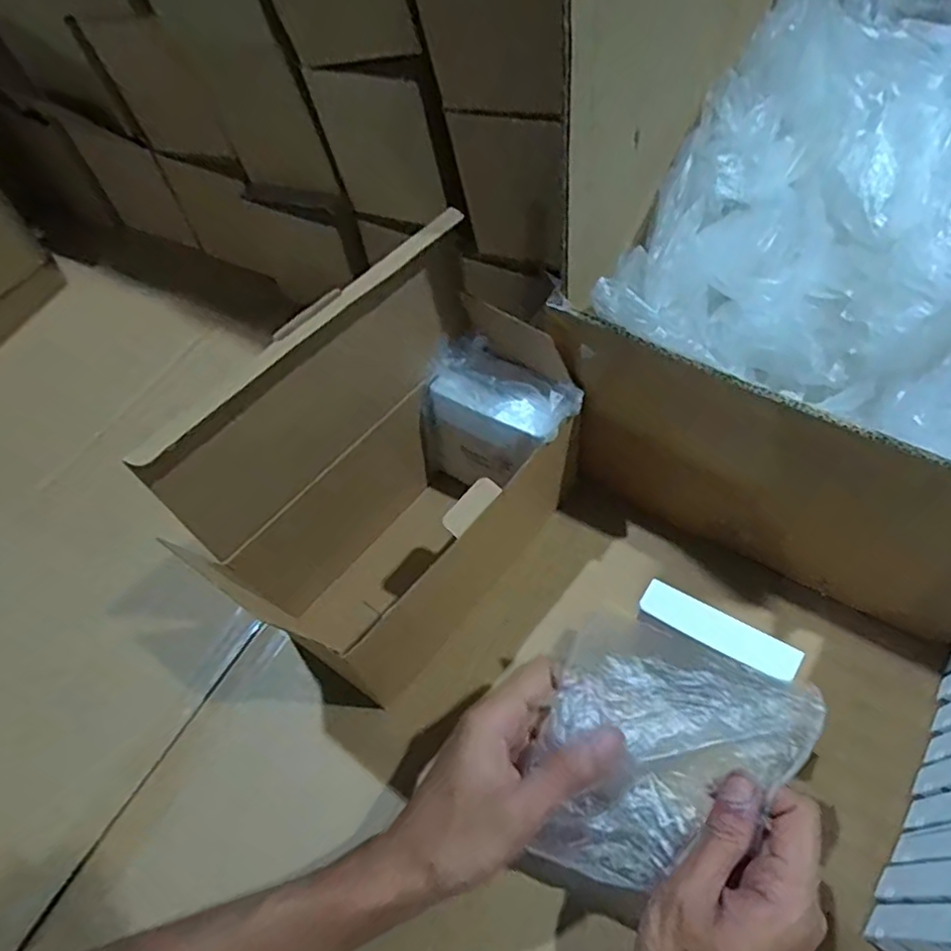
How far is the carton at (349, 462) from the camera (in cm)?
37.1
